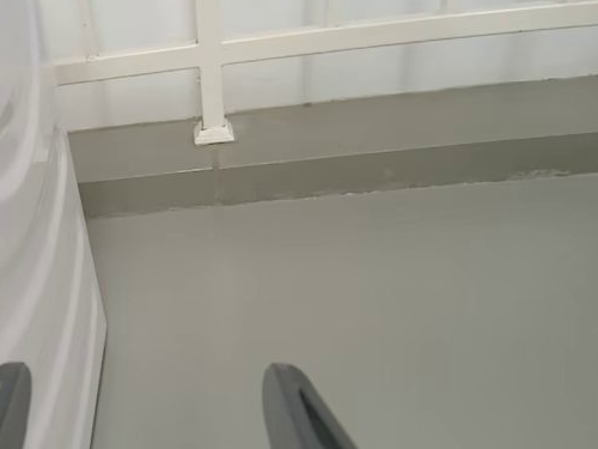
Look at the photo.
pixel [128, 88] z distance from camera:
105.0 cm
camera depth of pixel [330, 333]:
74.8 cm
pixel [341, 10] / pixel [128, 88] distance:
38.1 cm
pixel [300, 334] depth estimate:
74.6 cm
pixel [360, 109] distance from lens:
118.2 cm
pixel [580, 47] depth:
125.4 cm
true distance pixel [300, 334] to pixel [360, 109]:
56.6 cm
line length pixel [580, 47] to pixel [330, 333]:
81.1 cm
